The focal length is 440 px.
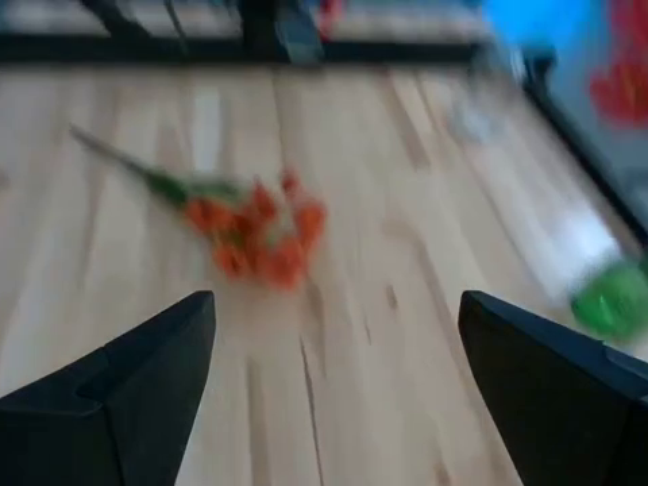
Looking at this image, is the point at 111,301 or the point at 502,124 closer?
the point at 111,301

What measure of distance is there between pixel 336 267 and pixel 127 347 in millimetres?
328

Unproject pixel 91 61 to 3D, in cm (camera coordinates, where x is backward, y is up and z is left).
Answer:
(-54.5, 23.4, 30.0)

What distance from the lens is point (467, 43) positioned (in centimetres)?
67.4

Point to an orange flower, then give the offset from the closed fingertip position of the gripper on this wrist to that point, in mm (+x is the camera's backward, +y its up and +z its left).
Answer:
(258, 236), offset (-259, 23, 62)

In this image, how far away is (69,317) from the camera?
333 mm

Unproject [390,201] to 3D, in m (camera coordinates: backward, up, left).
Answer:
(-0.458, 0.043, -0.069)

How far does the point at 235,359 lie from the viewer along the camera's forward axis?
0.331 metres

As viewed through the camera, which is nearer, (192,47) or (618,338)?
(618,338)

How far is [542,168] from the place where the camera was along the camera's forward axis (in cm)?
52.5

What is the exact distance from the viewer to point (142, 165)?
0.444 meters

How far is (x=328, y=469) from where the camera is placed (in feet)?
0.957

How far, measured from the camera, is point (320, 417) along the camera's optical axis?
1.023ft

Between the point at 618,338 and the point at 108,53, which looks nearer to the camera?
the point at 618,338

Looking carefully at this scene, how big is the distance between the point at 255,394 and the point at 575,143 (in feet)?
1.610

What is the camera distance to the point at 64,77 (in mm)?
532

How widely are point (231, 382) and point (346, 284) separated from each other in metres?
0.128

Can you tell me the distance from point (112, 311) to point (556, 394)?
0.339 metres
